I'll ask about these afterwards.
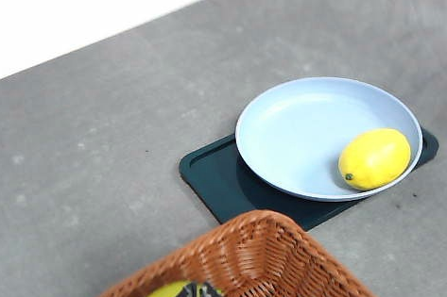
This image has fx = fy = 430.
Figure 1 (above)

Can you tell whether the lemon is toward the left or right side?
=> right
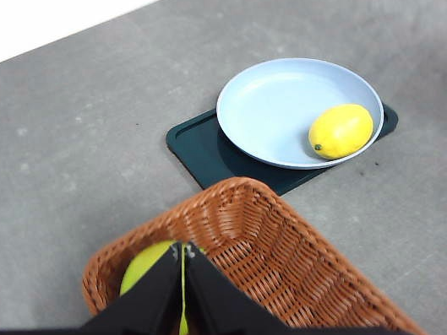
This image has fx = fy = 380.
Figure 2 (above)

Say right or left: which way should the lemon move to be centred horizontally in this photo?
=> left
